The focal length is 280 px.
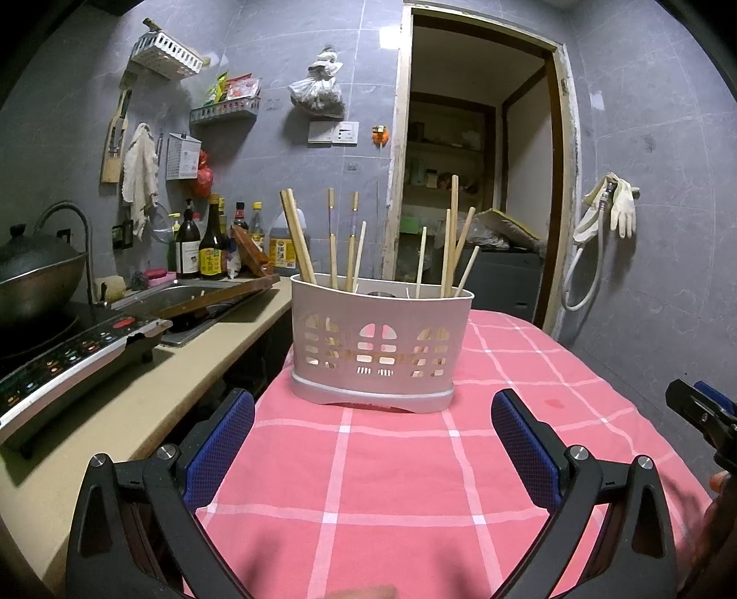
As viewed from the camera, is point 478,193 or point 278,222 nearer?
point 278,222

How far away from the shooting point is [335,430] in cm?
24.9

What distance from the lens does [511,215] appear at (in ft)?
5.67

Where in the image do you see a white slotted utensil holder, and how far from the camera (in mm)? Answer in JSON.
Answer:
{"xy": [380, 343], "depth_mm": 264}

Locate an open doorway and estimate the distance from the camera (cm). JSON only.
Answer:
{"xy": [475, 184], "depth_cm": 202.5}

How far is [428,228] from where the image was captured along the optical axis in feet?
6.94

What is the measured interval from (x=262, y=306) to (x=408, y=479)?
0.48m

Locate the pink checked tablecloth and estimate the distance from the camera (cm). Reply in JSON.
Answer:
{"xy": [392, 461], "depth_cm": 21.5}

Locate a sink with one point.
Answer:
(184, 295)

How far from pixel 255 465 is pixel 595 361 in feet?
3.75

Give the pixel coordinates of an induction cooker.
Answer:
(69, 364)

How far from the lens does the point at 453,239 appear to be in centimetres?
30.3

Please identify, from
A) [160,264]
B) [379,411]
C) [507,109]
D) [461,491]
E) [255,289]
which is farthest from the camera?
[507,109]

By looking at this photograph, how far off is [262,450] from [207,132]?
1.16m

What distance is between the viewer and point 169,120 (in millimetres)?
597

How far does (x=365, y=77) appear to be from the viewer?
752mm

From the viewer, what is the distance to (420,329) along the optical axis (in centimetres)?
26.0

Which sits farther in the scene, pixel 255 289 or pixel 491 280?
pixel 491 280

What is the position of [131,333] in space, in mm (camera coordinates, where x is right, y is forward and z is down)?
(-278, 241, 26)

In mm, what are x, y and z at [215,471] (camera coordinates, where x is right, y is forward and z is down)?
(-49, 69, 51)

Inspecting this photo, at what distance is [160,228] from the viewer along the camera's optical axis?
27.72 inches

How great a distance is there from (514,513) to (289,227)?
13.80 inches

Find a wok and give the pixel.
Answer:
[37,277]
